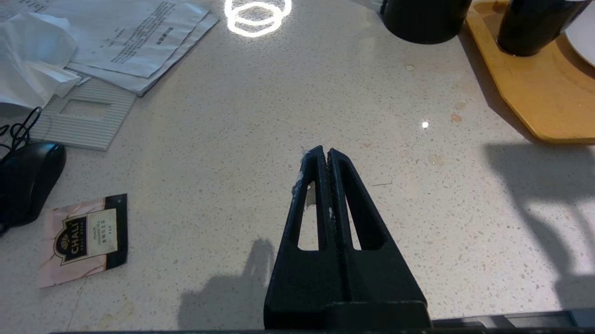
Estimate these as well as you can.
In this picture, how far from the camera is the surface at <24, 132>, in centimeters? 41.4
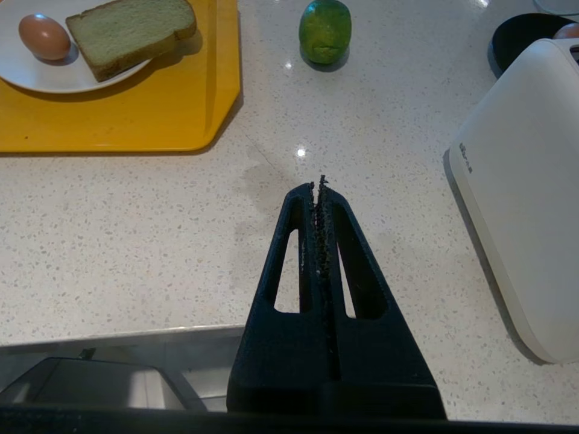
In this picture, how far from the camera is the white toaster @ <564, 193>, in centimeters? 27.4
